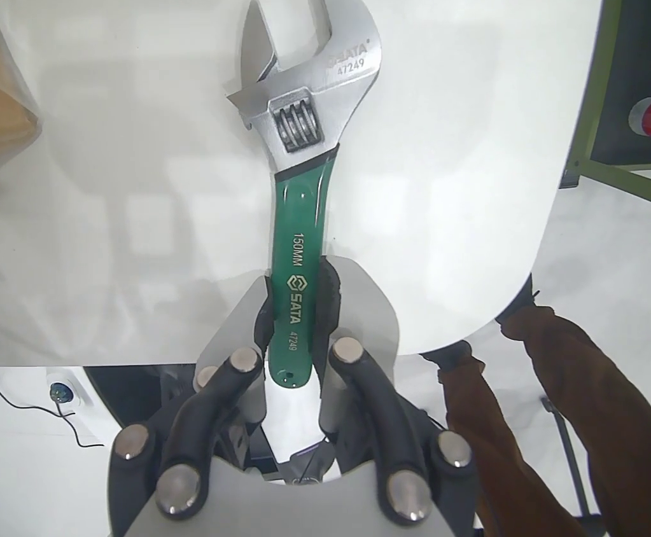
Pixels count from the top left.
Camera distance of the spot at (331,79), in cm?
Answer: The depth is 8.7 cm.
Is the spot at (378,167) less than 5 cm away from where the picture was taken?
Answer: no
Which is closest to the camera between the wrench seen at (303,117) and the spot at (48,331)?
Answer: Pretty sure it's the wrench seen at (303,117).
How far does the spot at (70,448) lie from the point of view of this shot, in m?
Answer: I'd say 1.224 m.
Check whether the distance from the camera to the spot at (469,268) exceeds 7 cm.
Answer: yes
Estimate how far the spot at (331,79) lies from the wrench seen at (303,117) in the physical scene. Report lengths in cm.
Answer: About 1.3 cm, straight-line.
